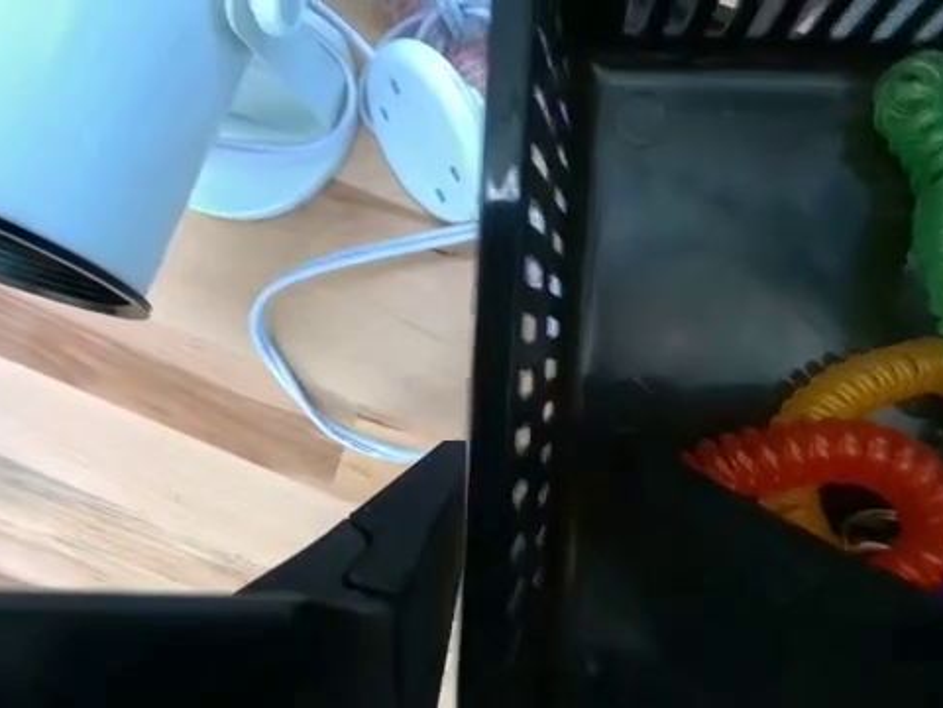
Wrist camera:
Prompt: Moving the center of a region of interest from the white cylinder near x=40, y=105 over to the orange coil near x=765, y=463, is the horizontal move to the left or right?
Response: Right.

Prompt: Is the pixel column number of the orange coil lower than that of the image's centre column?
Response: No.

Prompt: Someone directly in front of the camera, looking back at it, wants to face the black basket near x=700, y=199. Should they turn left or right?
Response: Left.

